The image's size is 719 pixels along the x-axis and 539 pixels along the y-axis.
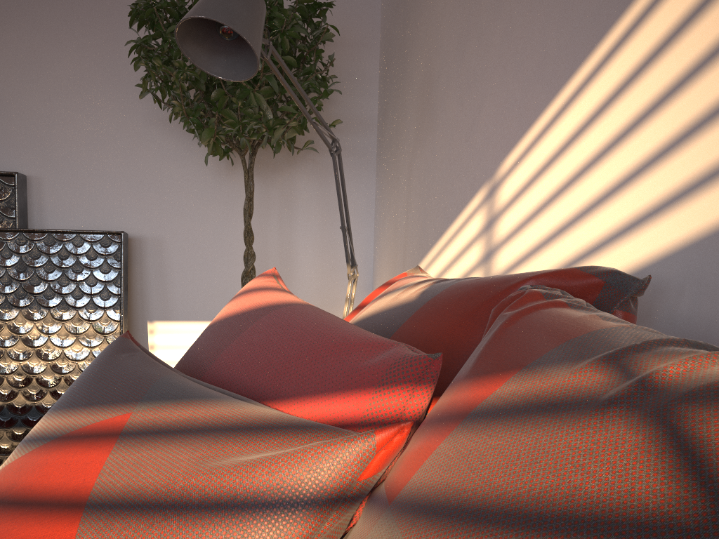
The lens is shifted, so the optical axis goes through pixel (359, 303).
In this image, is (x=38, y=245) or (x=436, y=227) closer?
(x=436, y=227)

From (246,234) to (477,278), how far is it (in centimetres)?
167

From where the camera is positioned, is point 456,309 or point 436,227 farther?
point 436,227

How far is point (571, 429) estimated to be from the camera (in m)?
0.38

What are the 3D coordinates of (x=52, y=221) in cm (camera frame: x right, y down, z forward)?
(-131, -35, 266)

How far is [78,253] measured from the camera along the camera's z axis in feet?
8.29

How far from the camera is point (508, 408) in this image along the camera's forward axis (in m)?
0.46

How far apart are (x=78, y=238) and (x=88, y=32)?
86 cm

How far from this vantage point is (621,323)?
54cm

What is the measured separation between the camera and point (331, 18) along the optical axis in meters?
2.72

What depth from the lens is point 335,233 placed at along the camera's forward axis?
2.84m

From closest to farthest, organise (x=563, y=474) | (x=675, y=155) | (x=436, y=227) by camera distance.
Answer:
(x=563, y=474) < (x=675, y=155) < (x=436, y=227)

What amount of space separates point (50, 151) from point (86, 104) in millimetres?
249

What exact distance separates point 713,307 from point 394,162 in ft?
6.04

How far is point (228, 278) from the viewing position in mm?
2799

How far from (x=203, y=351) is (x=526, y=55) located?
0.82m

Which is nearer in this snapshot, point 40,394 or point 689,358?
point 689,358

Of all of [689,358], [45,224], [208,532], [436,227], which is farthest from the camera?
[45,224]

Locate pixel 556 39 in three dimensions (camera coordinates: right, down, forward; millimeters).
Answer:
(341, -458, 1077)

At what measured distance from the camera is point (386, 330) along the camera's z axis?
3.05ft

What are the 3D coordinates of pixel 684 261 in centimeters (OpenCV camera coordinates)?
(39, -5, 74)

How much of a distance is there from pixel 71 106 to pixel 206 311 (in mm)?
1026

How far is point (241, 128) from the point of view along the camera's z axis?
219 centimetres
